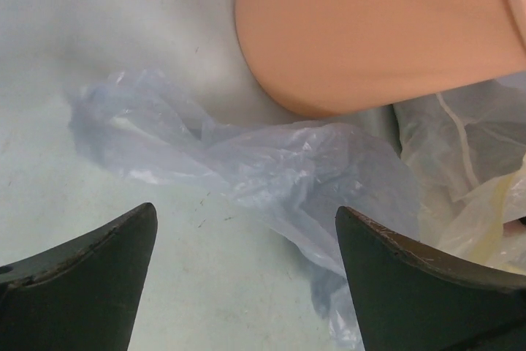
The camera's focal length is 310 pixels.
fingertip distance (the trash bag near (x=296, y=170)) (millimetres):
154
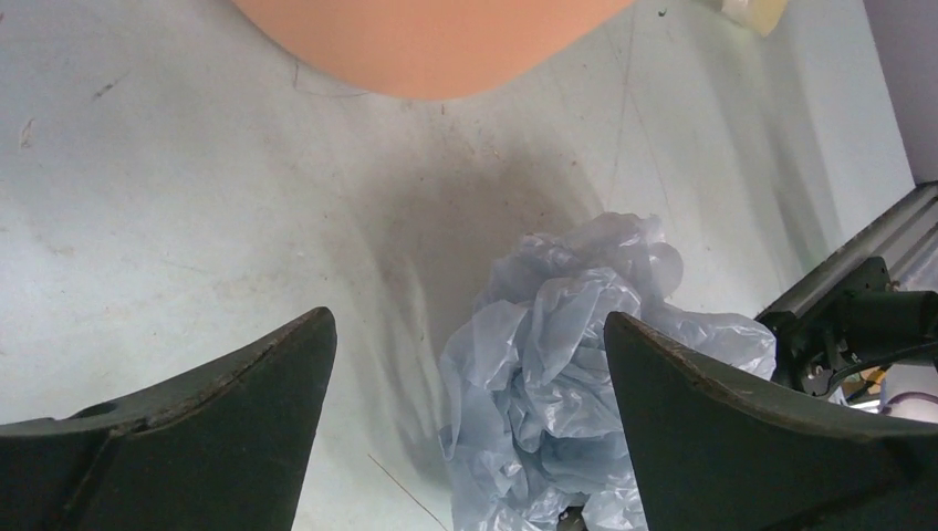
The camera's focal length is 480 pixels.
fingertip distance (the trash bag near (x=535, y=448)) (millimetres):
104
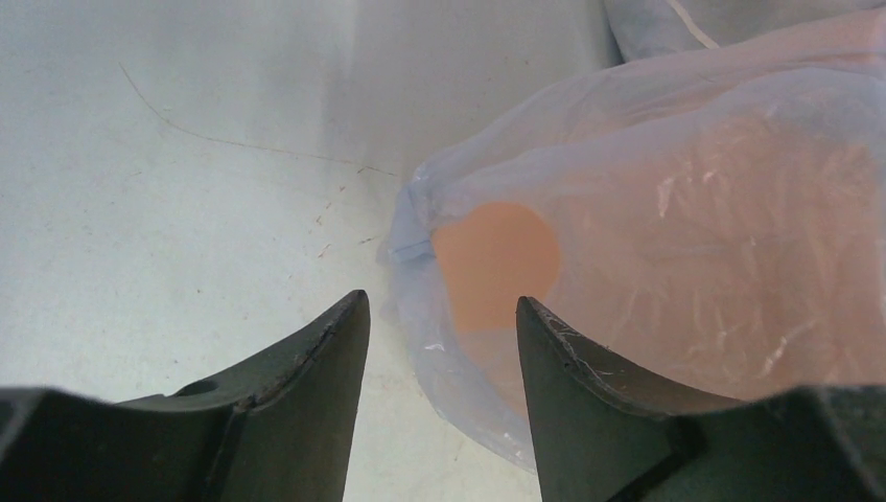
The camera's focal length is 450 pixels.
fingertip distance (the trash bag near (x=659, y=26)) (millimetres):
434
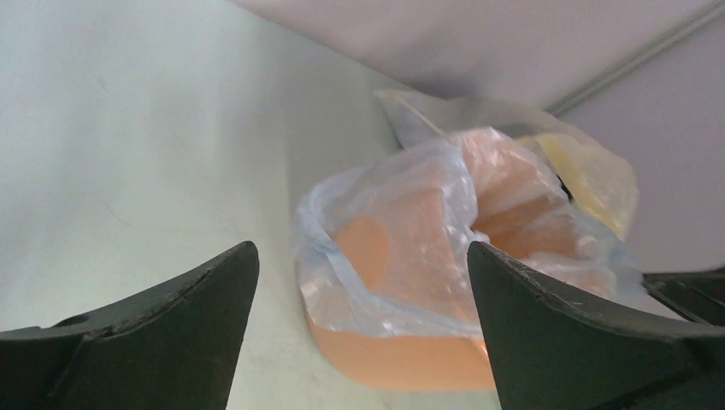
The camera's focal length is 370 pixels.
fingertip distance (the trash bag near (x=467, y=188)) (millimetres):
145
